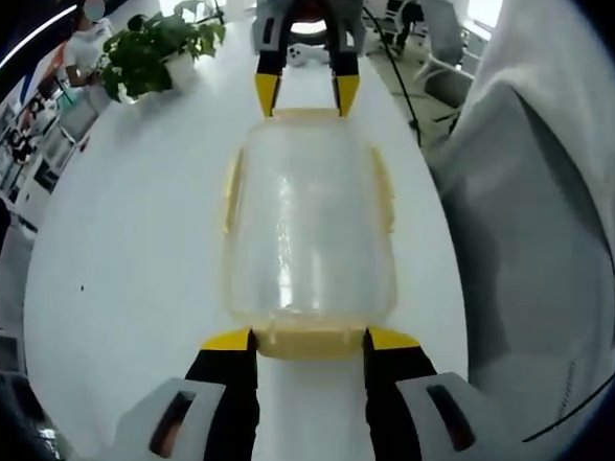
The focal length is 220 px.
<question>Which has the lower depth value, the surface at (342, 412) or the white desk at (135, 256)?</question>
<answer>The surface at (342, 412) sits closer.</answer>
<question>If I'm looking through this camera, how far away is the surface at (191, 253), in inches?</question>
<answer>Approximately 9.8 in.</answer>
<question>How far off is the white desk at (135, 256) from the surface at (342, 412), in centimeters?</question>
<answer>It comes to 33.3 cm.</answer>
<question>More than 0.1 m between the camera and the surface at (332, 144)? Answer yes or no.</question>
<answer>yes</answer>
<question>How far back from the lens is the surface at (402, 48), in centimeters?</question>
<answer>Looks like 207.4 cm.</answer>
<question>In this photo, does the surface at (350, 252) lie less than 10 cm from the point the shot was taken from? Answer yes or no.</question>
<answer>no</answer>
